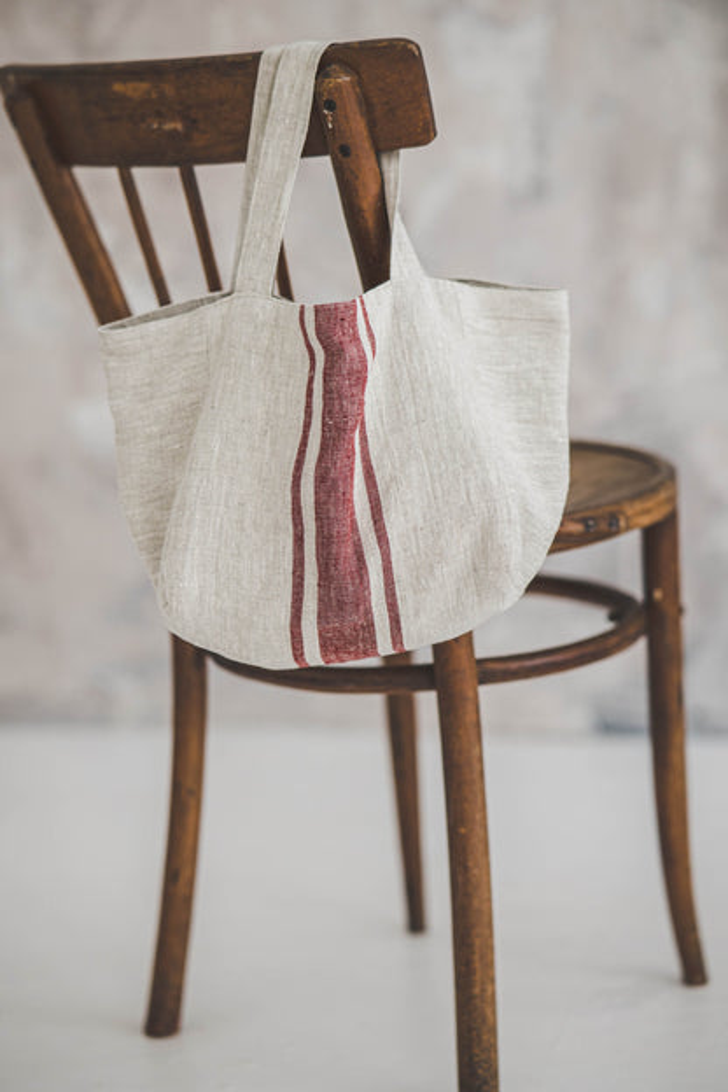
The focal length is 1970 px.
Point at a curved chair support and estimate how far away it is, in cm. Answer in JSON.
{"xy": [485, 667], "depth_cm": 181.7}
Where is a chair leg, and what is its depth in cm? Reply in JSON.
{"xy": [671, 737], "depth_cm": 208.5}
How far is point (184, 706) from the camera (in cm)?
205.1
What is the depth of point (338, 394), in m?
1.639
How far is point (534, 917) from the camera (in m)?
2.371
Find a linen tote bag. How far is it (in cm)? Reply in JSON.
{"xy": [336, 436], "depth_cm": 164.7}
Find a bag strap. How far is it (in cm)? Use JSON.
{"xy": [284, 163], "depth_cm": 163.3}
